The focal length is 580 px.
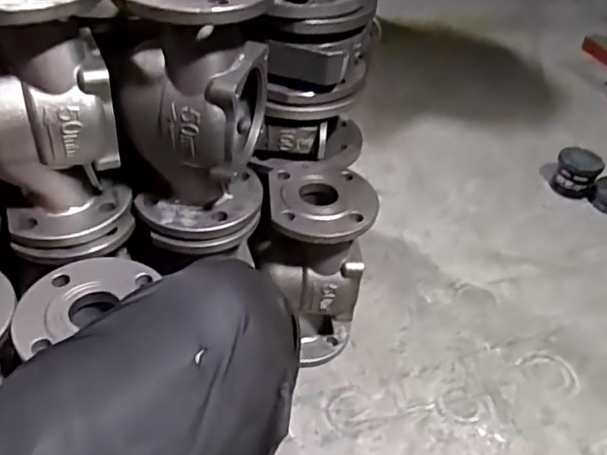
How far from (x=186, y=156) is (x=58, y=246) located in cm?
18.2

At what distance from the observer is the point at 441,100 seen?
5.272 feet

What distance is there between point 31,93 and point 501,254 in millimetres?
898

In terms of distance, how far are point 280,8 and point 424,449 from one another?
61.2 centimetres

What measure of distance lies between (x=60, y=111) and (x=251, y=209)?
24.5 cm

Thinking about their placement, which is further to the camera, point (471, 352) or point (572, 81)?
point (572, 81)

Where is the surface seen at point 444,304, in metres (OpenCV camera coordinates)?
(0.245, 0.135, 1.020)

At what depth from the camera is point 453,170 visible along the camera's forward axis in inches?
52.17

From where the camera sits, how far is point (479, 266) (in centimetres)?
110.8

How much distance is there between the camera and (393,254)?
110.4 centimetres

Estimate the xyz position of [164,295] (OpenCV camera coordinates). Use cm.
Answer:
(-8.8, 4.3, 36.1)

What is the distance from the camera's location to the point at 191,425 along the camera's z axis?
0.33 meters

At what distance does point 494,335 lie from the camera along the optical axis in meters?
0.97

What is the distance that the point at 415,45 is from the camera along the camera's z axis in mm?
1636

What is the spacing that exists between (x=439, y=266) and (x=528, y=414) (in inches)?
12.28

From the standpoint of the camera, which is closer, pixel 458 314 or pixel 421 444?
pixel 421 444

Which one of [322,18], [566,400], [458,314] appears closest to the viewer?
[322,18]

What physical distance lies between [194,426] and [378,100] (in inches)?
51.51

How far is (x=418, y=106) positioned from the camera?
157.5 cm

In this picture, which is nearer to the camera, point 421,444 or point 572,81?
point 421,444

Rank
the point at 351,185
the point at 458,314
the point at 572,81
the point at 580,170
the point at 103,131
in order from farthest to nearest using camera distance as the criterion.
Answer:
the point at 572,81 → the point at 580,170 → the point at 458,314 → the point at 351,185 → the point at 103,131

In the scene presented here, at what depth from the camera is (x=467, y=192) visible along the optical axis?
1267mm

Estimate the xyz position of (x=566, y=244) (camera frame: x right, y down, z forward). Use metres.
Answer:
(0.521, 0.033, 1.169)
